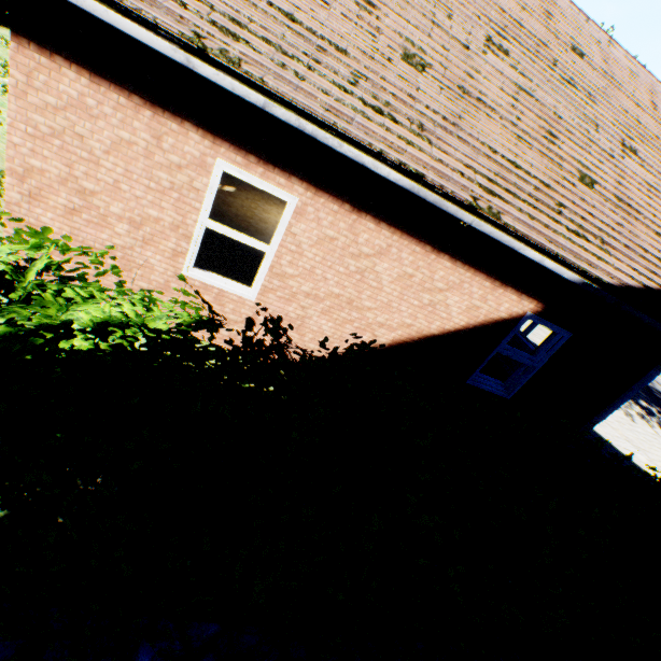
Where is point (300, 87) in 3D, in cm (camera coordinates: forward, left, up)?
(362, 32, 259)

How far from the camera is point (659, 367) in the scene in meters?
7.15

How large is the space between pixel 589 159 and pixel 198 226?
645 centimetres

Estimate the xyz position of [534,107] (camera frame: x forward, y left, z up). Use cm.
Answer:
(554, -331, 363)

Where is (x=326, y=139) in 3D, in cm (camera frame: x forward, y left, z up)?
(358, 4, 201)

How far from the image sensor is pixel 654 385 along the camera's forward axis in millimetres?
21428

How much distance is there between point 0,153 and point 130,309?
837cm

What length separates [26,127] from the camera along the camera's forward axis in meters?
3.68

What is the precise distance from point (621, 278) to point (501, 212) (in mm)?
2441

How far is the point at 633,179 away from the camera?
631 cm

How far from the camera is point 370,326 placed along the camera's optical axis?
5416mm

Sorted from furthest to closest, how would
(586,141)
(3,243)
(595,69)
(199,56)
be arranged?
(595,69), (586,141), (199,56), (3,243)

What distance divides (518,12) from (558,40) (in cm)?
107

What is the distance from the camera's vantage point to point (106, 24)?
9.86 ft

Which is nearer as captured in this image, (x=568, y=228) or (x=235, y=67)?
(x=235, y=67)

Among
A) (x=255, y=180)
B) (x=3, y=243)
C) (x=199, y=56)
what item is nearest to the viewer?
(x=3, y=243)

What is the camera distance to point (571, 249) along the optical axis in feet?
16.0

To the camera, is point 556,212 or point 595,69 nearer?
point 556,212

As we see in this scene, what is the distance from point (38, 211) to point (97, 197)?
2.49ft

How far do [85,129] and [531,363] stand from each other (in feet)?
23.6

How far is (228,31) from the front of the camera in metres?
3.42

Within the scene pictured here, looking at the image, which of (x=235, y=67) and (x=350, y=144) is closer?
(x=235, y=67)

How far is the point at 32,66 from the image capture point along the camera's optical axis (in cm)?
341
